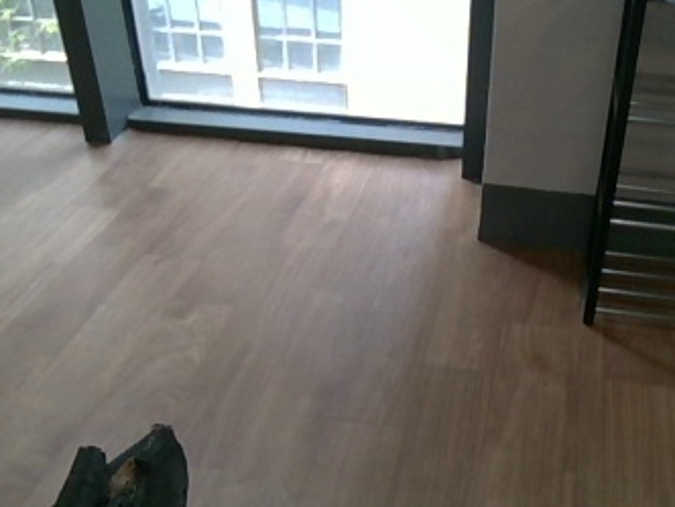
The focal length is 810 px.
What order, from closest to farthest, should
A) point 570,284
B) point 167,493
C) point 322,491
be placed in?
1. point 167,493
2. point 322,491
3. point 570,284

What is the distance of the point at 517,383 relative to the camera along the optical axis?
43.10 inches

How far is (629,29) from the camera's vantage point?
0.98 m

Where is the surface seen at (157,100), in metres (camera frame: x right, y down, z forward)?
(-0.412, -0.353, 1.961)

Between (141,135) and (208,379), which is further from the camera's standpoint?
(141,135)

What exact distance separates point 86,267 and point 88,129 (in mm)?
524

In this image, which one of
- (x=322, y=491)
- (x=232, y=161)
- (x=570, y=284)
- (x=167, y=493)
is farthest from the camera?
(x=232, y=161)

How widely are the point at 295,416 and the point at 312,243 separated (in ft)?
1.44

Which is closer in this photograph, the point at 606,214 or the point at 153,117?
the point at 606,214

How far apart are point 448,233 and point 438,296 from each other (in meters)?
0.20

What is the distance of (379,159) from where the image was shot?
1.72 metres

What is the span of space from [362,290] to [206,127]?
709 millimetres

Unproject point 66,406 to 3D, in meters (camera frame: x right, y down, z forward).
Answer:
(-0.362, 0.206, 1.134)

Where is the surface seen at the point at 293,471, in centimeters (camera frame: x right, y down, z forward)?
(-5.2, 26.7, 99.9)

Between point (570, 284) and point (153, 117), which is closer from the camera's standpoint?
point (570, 284)

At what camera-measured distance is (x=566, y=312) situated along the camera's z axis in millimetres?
1221

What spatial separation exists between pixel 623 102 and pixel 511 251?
0.41 m

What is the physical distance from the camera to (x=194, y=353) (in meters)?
1.21

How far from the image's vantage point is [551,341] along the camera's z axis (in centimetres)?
116.6

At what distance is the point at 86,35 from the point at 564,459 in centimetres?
128.8

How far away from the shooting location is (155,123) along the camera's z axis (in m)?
1.88

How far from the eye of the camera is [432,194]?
1572mm

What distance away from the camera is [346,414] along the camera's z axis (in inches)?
42.33
